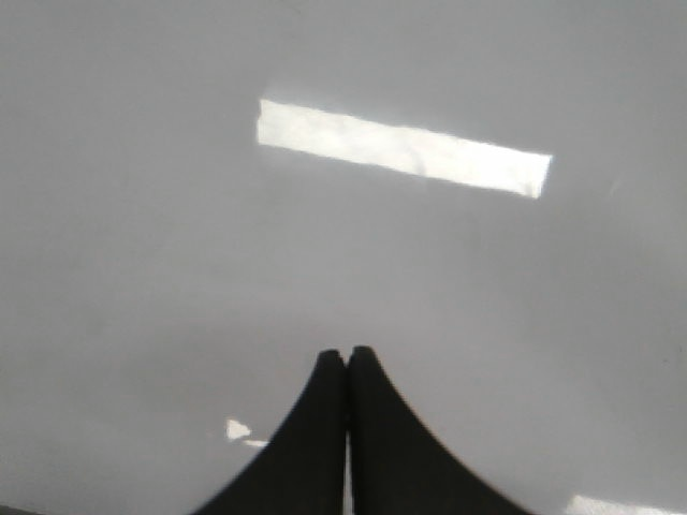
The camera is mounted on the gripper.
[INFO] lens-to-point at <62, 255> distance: 8 in
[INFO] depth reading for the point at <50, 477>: 7 in
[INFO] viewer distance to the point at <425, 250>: 8 in
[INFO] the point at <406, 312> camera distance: 8 in
